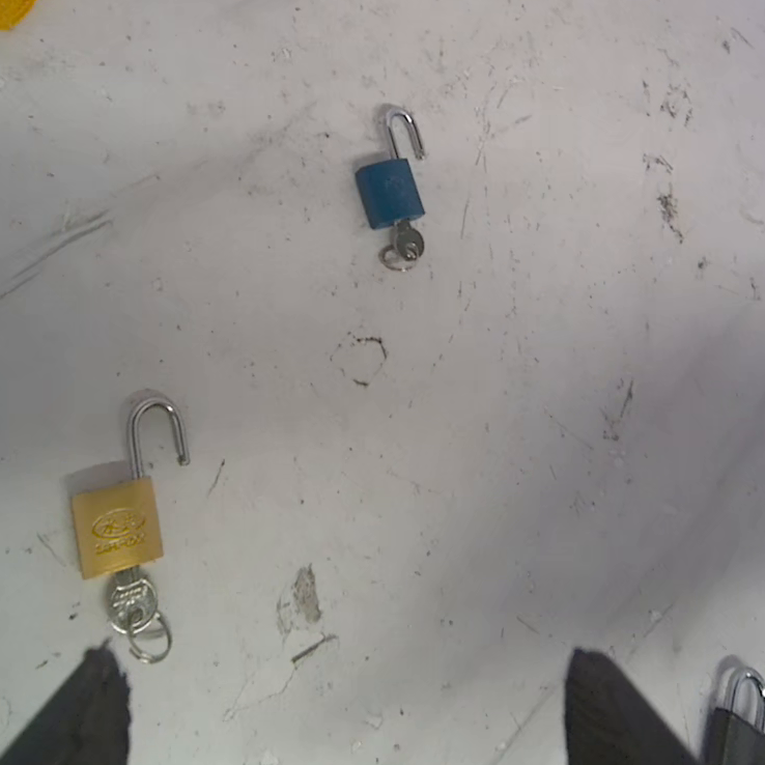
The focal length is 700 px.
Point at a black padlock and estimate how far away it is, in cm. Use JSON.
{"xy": [737, 739], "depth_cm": 31.2}
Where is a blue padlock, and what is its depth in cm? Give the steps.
Position in the image: (391, 199)
Edges: (388, 108), (391, 266)
Apparent span = √((391 - 388)² + (266 - 108)²) = 158 px
Real span ≈ 6.6 cm
Depth = focal length × real span / apparent span = 700 × 6.6 / 158 = 29.2 cm
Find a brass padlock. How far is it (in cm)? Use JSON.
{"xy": [115, 515], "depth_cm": 22.0}
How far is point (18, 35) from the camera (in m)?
0.249
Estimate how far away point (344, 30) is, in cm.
31.6
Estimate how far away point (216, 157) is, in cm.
27.3
